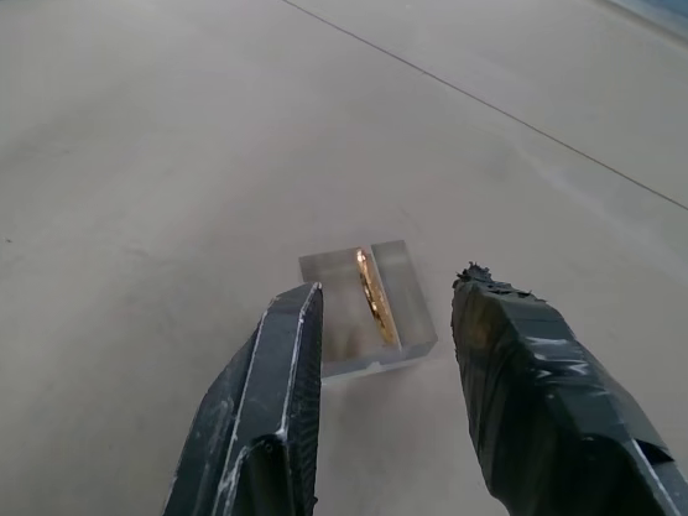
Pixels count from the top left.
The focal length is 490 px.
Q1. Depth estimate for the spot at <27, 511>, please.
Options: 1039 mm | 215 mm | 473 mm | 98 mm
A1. 98 mm

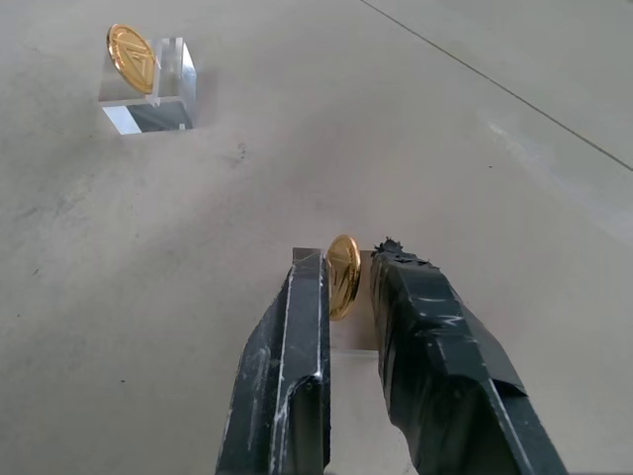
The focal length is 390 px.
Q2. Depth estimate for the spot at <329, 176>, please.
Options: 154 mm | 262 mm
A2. 154 mm

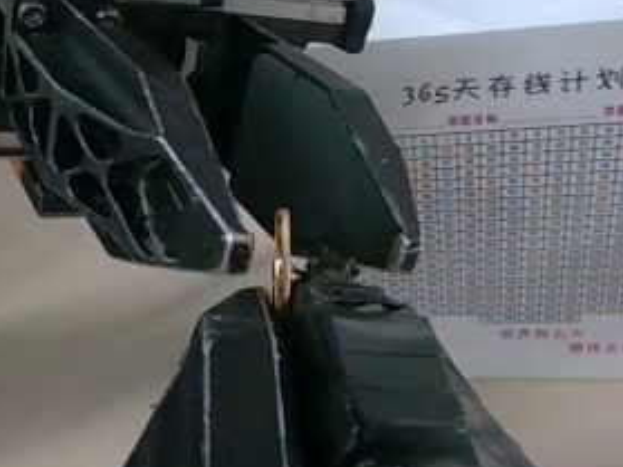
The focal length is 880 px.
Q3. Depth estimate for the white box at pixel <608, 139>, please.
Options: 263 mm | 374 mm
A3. 263 mm

